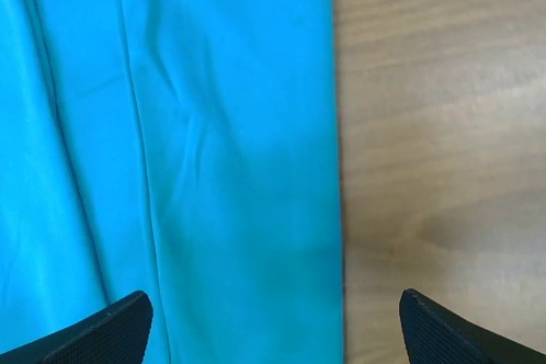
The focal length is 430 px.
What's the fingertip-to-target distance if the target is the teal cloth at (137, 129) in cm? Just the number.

12.6

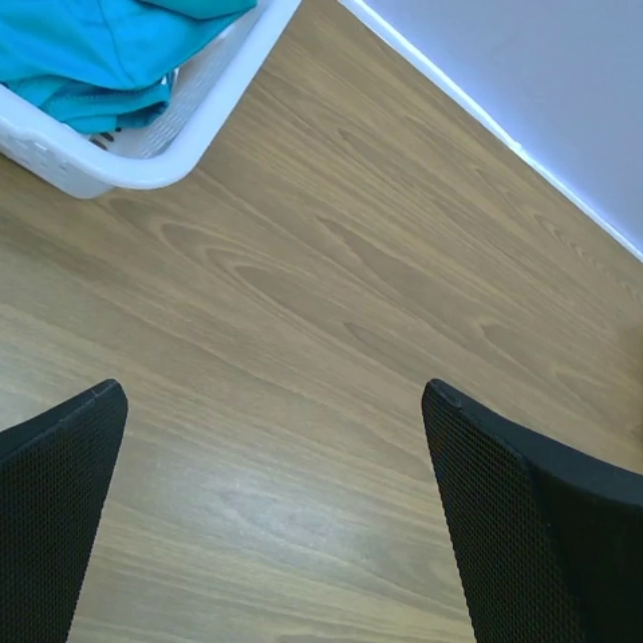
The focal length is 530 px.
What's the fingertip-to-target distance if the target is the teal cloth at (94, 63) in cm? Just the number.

25.4

